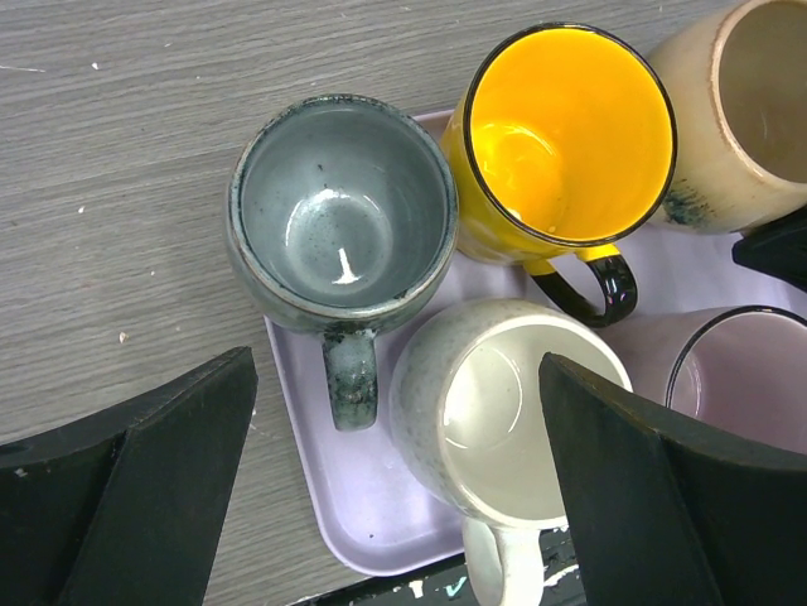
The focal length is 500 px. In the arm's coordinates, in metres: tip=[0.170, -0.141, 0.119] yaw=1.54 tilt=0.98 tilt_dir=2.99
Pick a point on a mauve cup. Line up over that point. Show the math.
Mauve cup: at (724, 366)
Going straight down, the gripper lands at: (382, 358)
Error right in the picture ≈ 0.187 m
Error up in the picture ≈ -0.005 m
Picture right, in the arm's axes = (cos(yaw), sin(yaw)) = (cos(1.54), sin(1.54)) = (0.031, 1.000)
Picture up, in the arm's axes = (-sin(yaw), cos(yaw)) = (-1.000, 0.031)
Move = error right × picture right + error up × picture up = 0.187 × (0.031, 1.000) + (-0.005) × (-1.000, 0.031) = (0.011, 0.187) m
Target = tip + move = (0.170, -0.141) + (0.011, 0.187) = (0.181, 0.046) m
Length of the move = √(0.011² + 0.187²) = 0.187 m
Already lined up (within 0.02 m)? 0.187 ≥ 0.02, so no
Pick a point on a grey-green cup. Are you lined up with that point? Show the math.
Grey-green cup: at (343, 196)
Going straight down, the gripper lands at: (382, 358)
Error right in the picture ≈ -0.012 m
Error up in the picture ≈ 0.078 m
Picture right, in the arm's axes = (cos(yaw), sin(yaw)) = (cos(1.54), sin(1.54)) = (0.031, 1.000)
Picture up, in the arm's axes = (-sin(yaw), cos(yaw)) = (-1.000, 0.031)
Move = error right × picture right + error up × picture up = -0.012 × (0.031, 1.000) + 0.078 × (-1.000, 0.031) = (-0.078, -0.010) m
Target = tip + move = (0.170, -0.141) + (-0.078, -0.010) = (0.092, -0.151) m
Length of the move = √((-0.078)² + (-0.010)²) = 0.079 m
Lined up (within 0.02 m)? 0.079 ≥ 0.02, so no
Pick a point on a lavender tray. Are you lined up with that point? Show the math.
Lavender tray: at (382, 524)
Going straight down, the gripper lands at: (382, 358)
Error right in the picture ≈ 0.012 m
Error up in the picture ≈ -0.088 m
Picture right, in the arm's axes = (cos(yaw), sin(yaw)) = (cos(1.54), sin(1.54)) = (0.031, 1.000)
Picture up, in the arm's axes = (-sin(yaw), cos(yaw)) = (-1.000, 0.031)
Move = error right × picture right + error up × picture up = 0.012 × (0.031, 1.000) + (-0.088) × (-1.000, 0.031) = (0.088, 0.009) m
Target = tip + move = (0.170, -0.141) + (0.088, 0.009) = (0.258, -0.132) m
Length of the move = √(0.088² + 0.009²) = 0.088 m
Lined up (within 0.02 m)? 0.088 ≥ 0.02, so no
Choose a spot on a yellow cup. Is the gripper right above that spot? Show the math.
Yellow cup: at (559, 139)
Going straight down, the gripper lands at: (382, 358)
Error right in the picture ≈ 0.100 m
Error up in the picture ≈ 0.113 m
Picture right, in the arm's axes = (cos(yaw), sin(yaw)) = (cos(1.54), sin(1.54)) = (0.031, 1.000)
Picture up, in the arm's axes = (-sin(yaw), cos(yaw)) = (-1.000, 0.031)
Move = error right × picture right + error up × picture up = 0.100 × (0.031, 1.000) + 0.113 × (-1.000, 0.031) = (-0.110, 0.104) m
Target = tip + move = (0.170, -0.141) + (-0.110, 0.104) = (0.060, -0.037) m
Length of the move = √((-0.110)² + 0.104²) = 0.151 m
Lined up (within 0.02 m)? 0.151 ≥ 0.02, so no
